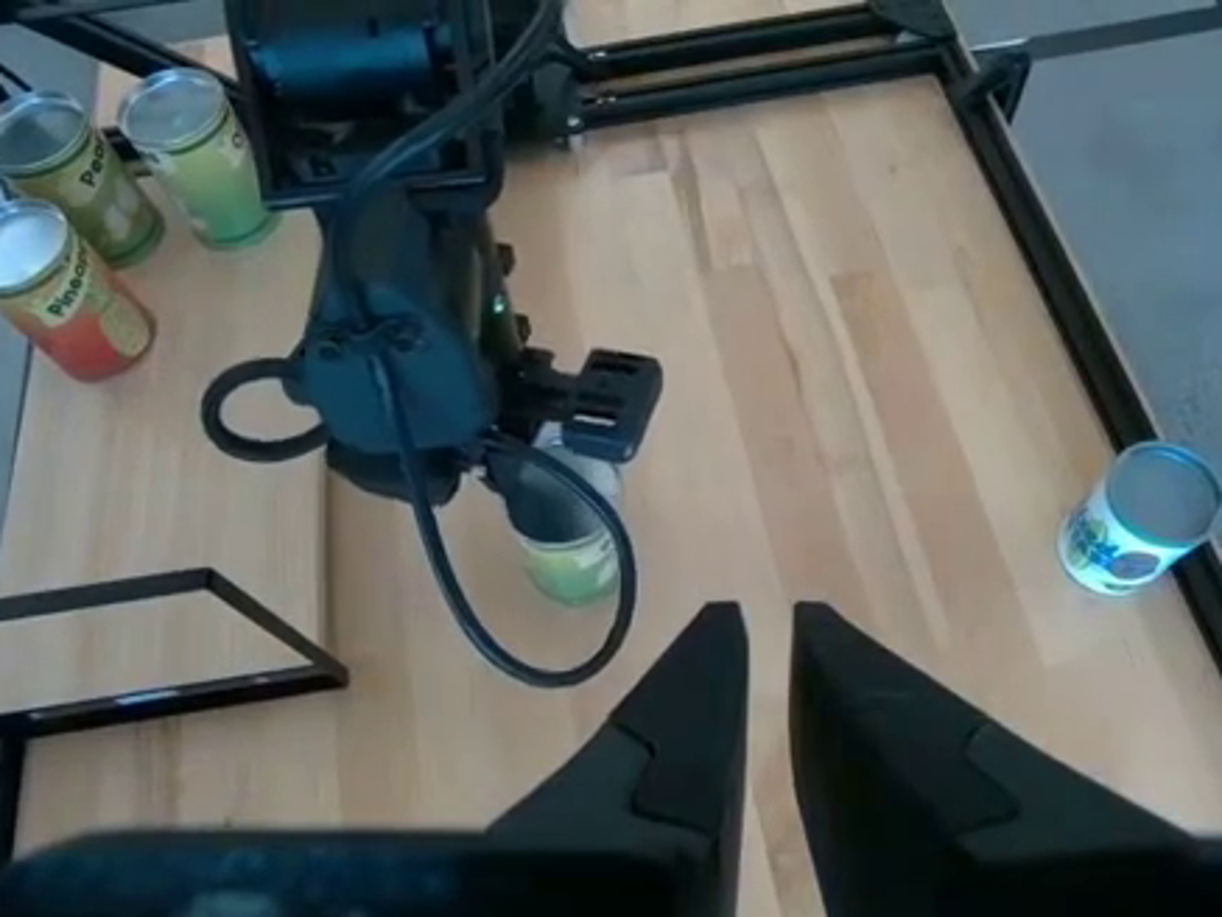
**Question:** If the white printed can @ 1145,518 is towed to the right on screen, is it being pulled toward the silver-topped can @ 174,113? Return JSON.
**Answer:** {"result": "no"}

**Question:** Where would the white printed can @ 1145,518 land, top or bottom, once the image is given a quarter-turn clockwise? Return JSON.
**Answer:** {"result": "bottom"}

